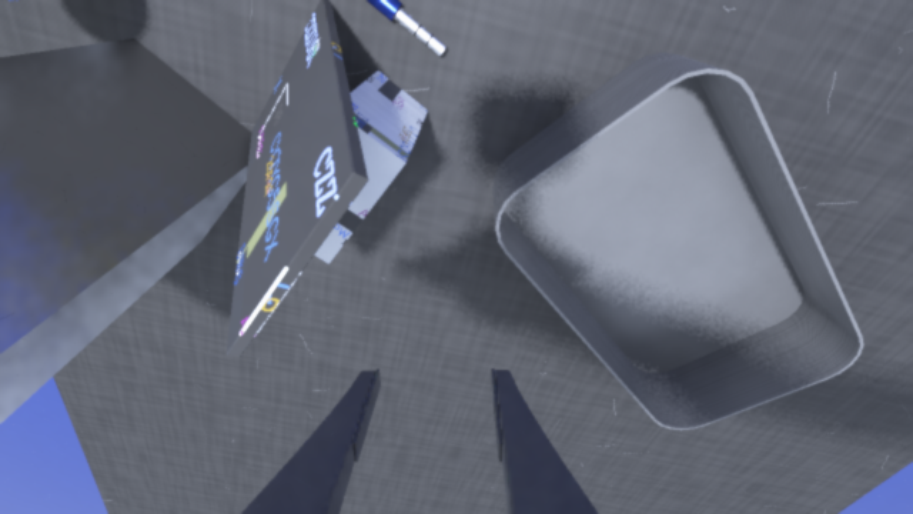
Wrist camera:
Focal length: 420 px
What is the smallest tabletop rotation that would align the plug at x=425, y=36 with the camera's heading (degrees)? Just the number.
57

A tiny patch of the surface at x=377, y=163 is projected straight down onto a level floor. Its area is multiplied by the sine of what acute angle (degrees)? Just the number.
90

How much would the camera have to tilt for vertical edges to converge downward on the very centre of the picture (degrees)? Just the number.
32

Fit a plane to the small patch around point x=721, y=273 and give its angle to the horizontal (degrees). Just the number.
0

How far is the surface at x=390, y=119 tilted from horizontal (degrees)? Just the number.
90

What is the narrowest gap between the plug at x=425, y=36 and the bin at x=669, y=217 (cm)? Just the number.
7

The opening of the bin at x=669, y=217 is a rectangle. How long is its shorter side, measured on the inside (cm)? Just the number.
13

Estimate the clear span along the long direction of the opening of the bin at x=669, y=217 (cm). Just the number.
23

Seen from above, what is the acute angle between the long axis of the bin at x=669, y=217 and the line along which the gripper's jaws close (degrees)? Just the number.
52

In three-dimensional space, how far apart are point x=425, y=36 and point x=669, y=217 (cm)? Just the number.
18

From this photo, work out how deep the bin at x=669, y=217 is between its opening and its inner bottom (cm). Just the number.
5

